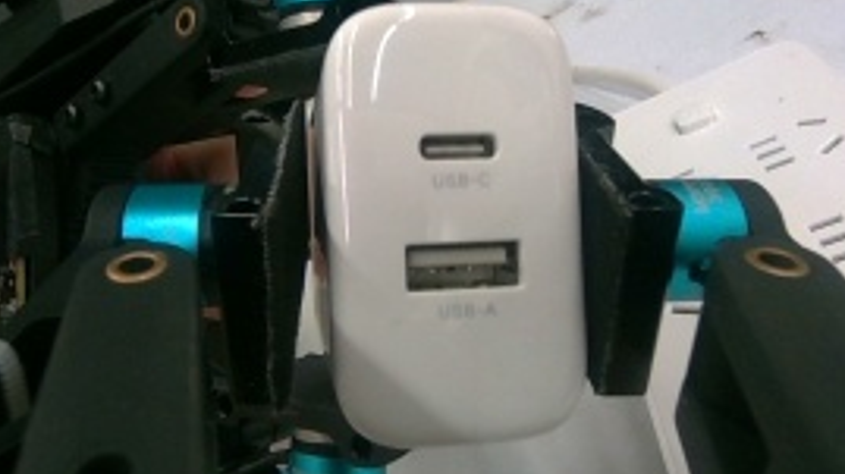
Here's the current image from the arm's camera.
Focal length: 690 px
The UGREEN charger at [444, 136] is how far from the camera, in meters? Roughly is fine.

0.09

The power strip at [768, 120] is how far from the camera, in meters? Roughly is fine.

0.22

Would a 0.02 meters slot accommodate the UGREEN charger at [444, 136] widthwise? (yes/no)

no

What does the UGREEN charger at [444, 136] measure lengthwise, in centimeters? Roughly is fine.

6

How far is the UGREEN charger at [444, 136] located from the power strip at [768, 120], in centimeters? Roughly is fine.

17

